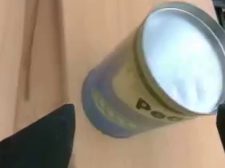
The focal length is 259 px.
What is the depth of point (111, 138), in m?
0.210
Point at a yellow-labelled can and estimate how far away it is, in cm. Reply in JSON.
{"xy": [168, 72], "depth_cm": 13.6}
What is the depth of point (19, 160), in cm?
6.1
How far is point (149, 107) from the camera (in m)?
0.148
